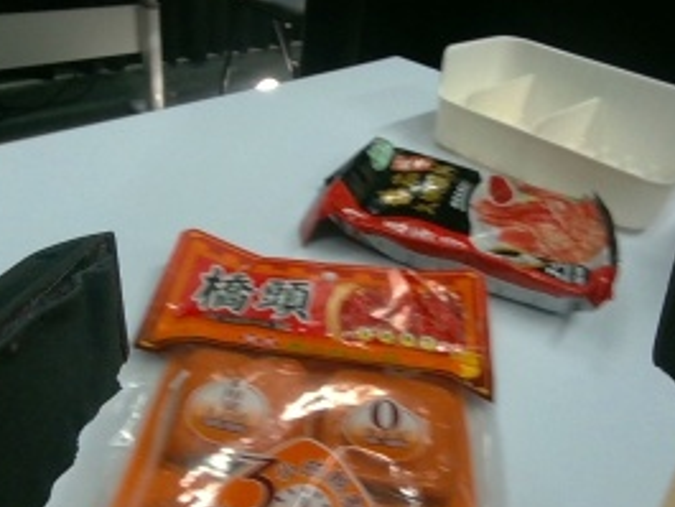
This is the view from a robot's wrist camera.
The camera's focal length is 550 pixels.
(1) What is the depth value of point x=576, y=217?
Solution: 0.393 m
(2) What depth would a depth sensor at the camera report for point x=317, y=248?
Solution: 0.382 m
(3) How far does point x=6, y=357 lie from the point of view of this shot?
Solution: 0.060 m
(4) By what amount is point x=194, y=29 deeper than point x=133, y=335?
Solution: 2.145 m
